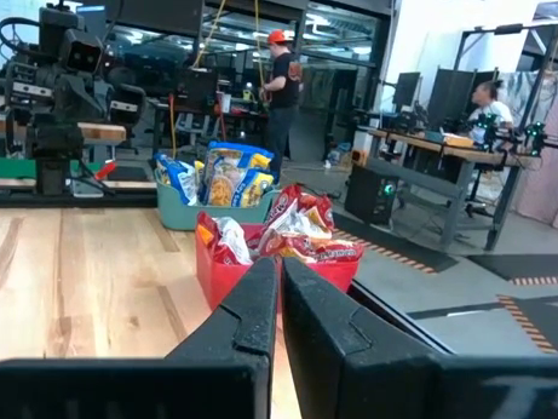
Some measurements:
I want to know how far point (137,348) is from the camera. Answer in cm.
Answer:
34.2 centimetres
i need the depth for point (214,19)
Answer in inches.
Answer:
198.4 inches
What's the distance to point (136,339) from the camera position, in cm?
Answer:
35.3 centimetres
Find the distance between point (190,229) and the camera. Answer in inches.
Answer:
25.1 inches
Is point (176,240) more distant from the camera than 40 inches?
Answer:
no
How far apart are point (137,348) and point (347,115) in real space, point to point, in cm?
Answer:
566.5 centimetres
